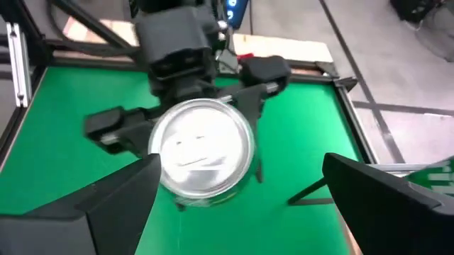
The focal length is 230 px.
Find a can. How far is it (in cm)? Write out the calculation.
Position in the image: (202, 141)
Edges: (184, 101), (223, 200)
Size in pixels = sqrt((223 - 184)^2 + (200 - 101)^2) = 106 px
Real size: about 6.0 cm
Depth = focal length * real size / size in pixels = 230 * 6.0 / 106 = 13.0 cm
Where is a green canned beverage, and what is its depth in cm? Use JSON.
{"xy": [434, 177], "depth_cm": 25.8}
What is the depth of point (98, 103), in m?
0.491
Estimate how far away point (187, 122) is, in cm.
12.8
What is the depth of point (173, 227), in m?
0.389
